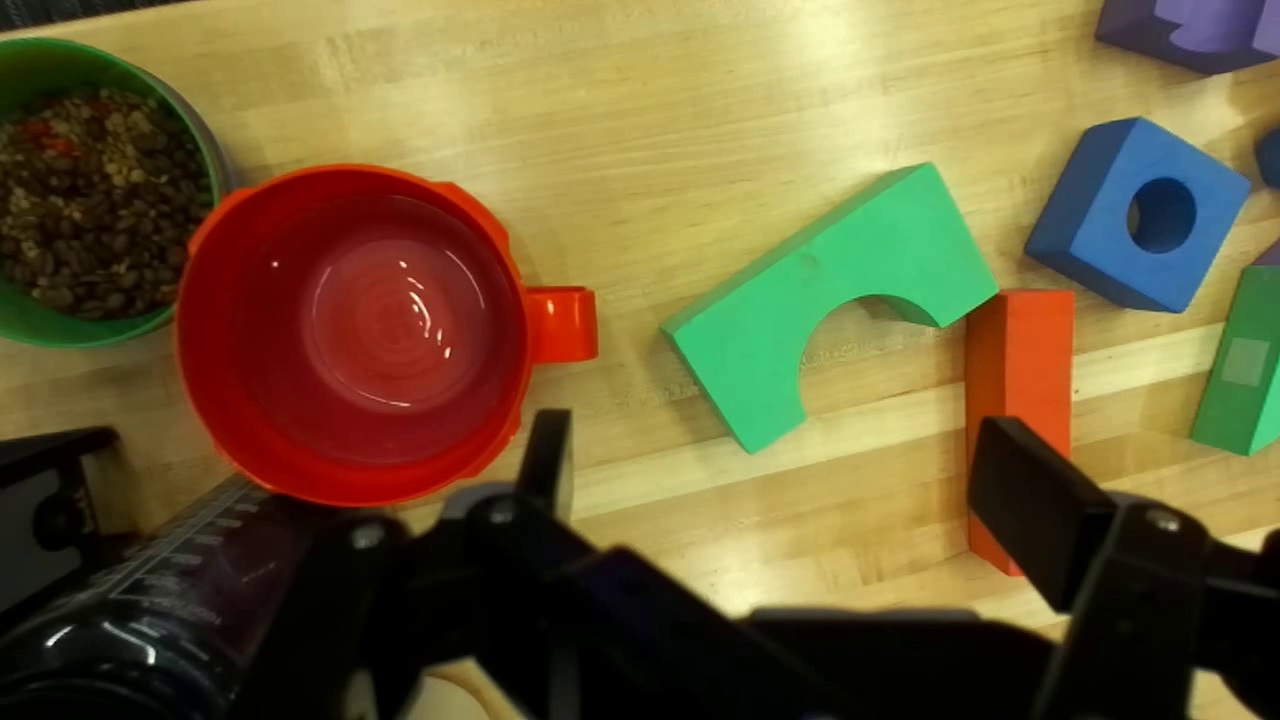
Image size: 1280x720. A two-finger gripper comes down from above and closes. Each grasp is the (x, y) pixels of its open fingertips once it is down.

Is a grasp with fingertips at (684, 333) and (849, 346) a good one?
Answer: No

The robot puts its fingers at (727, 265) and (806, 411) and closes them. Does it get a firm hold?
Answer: Yes

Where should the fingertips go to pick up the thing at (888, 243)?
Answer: [[769, 226], [827, 323]]

